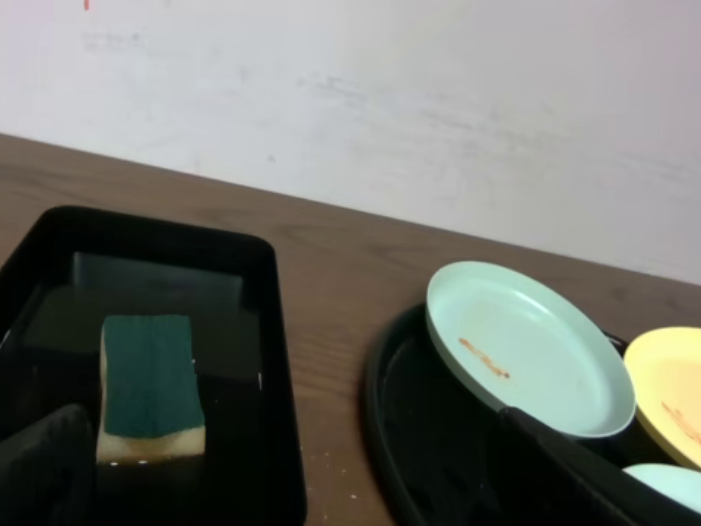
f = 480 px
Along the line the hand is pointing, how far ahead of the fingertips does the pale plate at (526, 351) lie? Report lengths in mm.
274

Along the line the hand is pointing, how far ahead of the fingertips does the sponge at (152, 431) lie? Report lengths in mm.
112

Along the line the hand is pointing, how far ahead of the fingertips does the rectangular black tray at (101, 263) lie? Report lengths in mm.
287

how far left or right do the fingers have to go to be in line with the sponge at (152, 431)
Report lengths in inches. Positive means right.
-2.8

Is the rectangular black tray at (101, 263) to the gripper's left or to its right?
left

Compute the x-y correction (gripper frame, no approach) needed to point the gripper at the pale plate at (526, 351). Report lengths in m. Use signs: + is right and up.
[0.210, -0.183]

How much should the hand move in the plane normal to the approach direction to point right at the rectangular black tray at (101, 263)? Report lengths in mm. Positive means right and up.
[-160, -103]

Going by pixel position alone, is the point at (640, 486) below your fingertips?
yes

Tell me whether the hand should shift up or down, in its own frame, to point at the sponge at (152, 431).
down

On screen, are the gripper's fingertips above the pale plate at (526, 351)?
no

